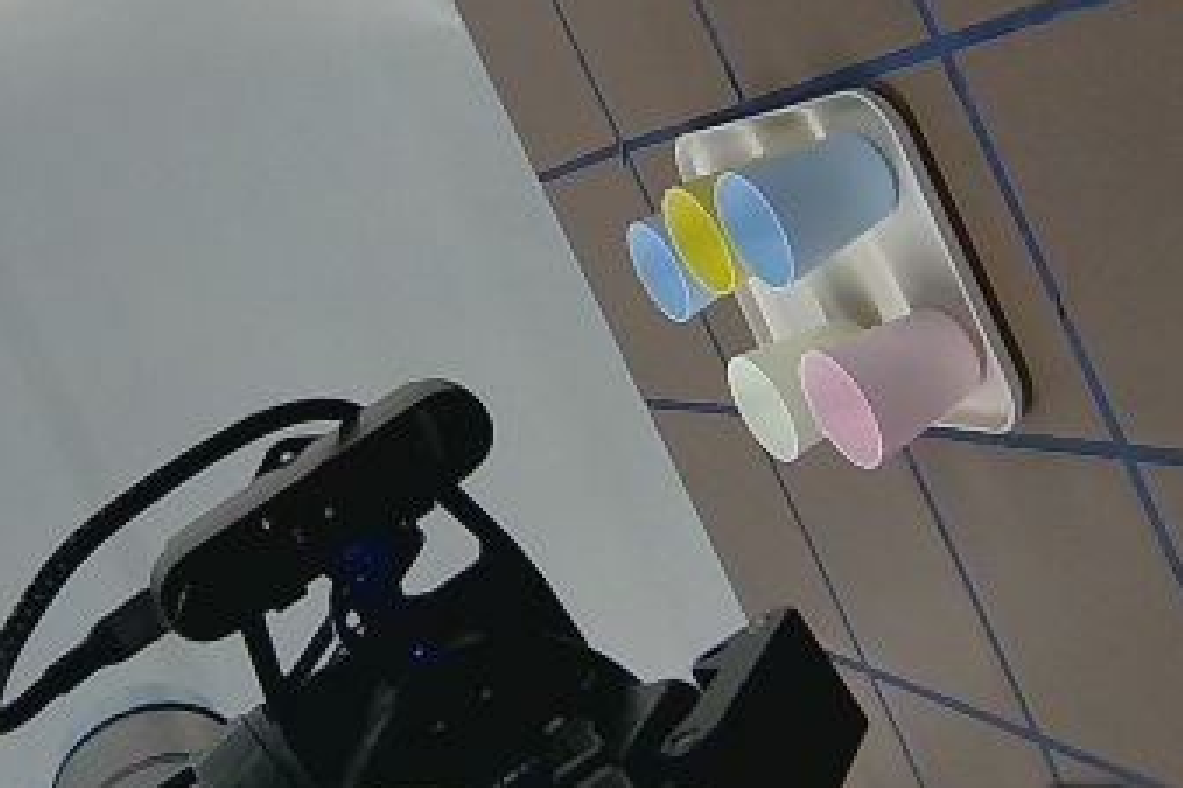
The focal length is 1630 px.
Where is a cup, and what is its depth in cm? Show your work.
Position in the image: (887, 383)
Edge pixels: (821, 425), (958, 322)
Span in pixels = sqrt((958 - 821)^2 + (425 - 322)^2) = 171 px
Real span: about 9.9 cm
Distance from the camera = focal length * real span / span in pixels = 1630 * 9.9 / 171 = 94.4 cm
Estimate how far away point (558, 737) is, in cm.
31.9
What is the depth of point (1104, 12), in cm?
72.2
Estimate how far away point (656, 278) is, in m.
1.134
